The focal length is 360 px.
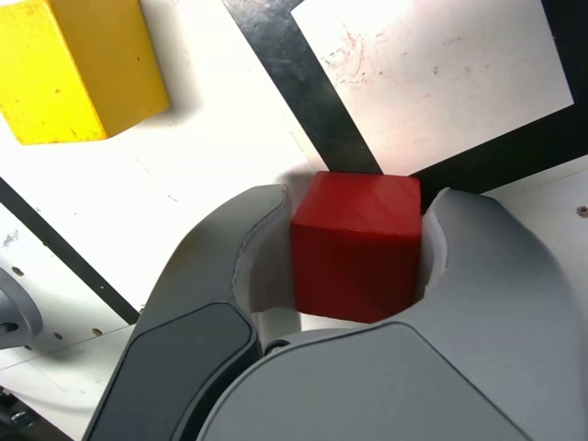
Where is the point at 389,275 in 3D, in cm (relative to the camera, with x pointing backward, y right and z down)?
(-11.1, 3.0, 1.7)

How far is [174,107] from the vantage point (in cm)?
14.7

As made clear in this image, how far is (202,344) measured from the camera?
0.221ft

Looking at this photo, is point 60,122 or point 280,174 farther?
point 280,174

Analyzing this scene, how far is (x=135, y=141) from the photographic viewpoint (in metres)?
0.162

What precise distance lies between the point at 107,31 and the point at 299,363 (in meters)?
0.118

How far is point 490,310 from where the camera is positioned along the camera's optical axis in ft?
0.209

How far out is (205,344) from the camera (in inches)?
2.65

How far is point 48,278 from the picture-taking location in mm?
248

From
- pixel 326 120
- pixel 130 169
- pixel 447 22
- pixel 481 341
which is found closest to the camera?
pixel 481 341

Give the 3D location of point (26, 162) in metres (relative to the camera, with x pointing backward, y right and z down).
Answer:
(-0.190, -0.142, -0.032)

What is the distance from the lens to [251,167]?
15.3 cm

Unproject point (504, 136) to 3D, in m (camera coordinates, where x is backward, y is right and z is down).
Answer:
(-0.118, 0.071, -0.028)

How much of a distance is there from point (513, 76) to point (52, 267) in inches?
10.77

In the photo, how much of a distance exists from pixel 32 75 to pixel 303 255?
0.101 metres

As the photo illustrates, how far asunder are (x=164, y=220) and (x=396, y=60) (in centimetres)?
13.1

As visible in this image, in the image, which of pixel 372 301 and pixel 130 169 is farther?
pixel 130 169

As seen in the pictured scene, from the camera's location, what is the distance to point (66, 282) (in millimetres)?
244

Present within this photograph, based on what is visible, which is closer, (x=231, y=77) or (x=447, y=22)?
(x=447, y=22)

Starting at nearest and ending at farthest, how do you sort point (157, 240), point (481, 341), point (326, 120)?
point (481, 341) → point (326, 120) → point (157, 240)

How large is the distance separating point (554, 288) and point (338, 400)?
4.7 centimetres

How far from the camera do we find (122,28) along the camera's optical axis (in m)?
0.120

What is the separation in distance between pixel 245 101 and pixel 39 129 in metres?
0.071
